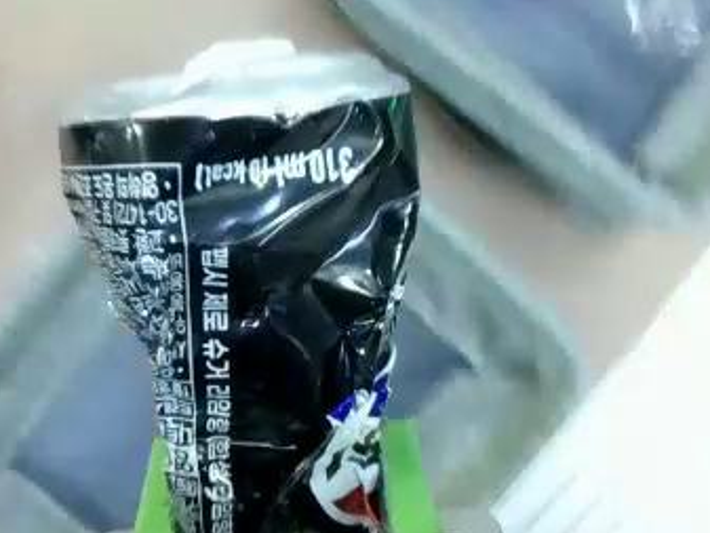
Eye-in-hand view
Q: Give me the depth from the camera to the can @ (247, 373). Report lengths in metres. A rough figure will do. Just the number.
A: 0.11
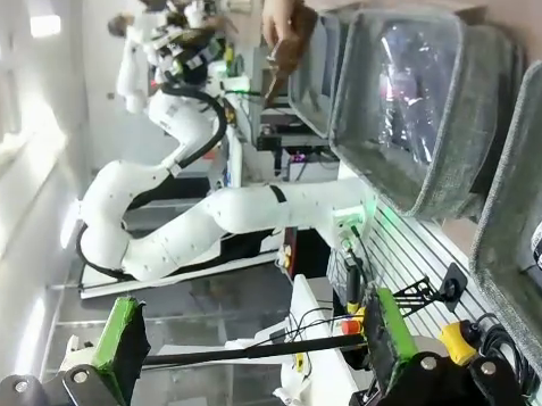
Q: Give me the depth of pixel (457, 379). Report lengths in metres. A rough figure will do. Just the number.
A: 0.09
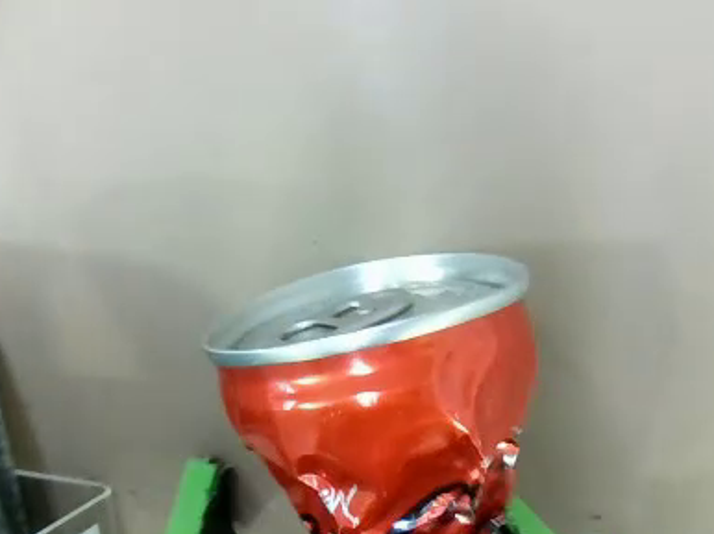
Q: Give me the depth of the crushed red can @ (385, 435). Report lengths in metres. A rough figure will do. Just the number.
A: 0.08
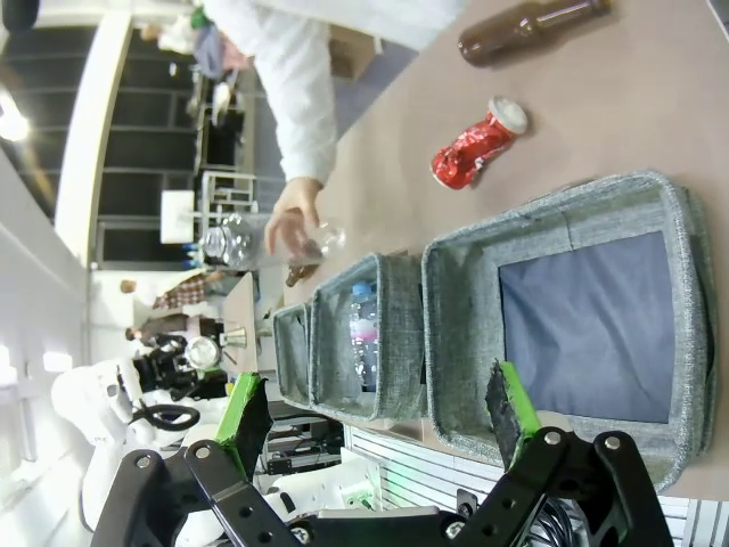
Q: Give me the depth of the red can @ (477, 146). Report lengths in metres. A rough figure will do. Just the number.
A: 0.43
